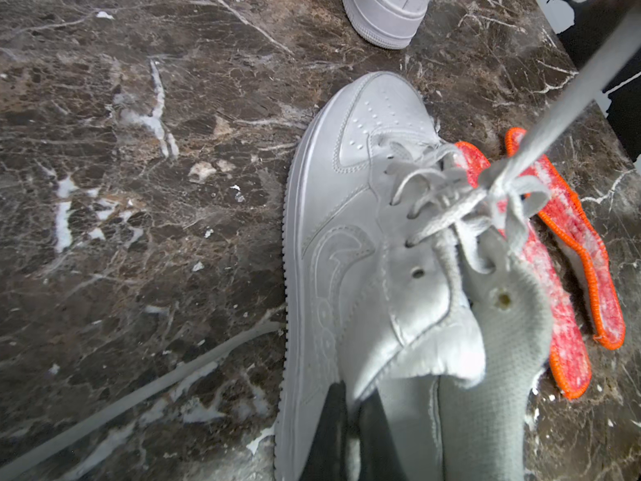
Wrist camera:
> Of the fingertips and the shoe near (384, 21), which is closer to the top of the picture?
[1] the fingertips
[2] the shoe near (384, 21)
[2] the shoe near (384, 21)
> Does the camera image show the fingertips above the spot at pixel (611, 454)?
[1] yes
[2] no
[1] yes
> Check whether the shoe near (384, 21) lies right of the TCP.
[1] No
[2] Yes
[2] Yes
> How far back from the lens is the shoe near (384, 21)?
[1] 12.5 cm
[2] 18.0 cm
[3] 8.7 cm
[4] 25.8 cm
[4] 25.8 cm
